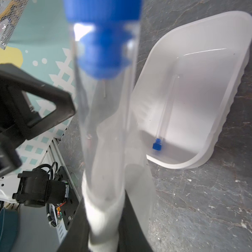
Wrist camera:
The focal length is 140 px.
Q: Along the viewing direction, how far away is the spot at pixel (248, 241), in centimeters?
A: 20.1 centimeters or so.
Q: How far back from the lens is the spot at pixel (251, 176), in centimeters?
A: It's 21.9 centimeters away.
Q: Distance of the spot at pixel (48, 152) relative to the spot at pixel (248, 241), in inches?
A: It comes to 27.5 inches.
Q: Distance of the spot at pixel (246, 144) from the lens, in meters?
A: Roughly 0.234 meters from the viewpoint.
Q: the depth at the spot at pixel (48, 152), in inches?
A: 25.7 inches from the camera.
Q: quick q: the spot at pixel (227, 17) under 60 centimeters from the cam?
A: Yes
